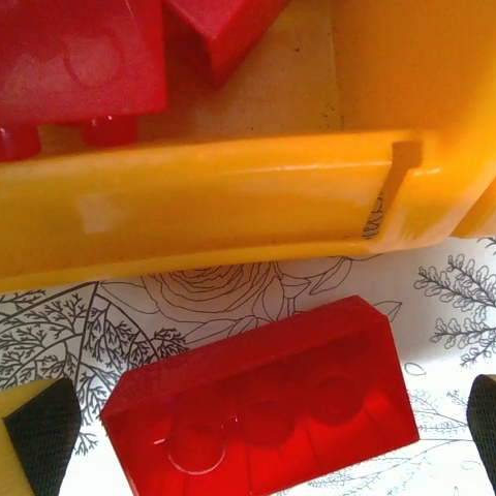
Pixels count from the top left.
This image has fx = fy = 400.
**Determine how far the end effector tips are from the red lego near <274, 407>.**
0.5 cm.

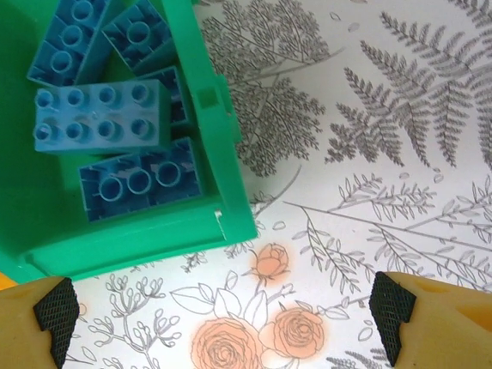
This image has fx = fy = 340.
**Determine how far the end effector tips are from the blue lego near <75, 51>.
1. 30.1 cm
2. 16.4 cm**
2

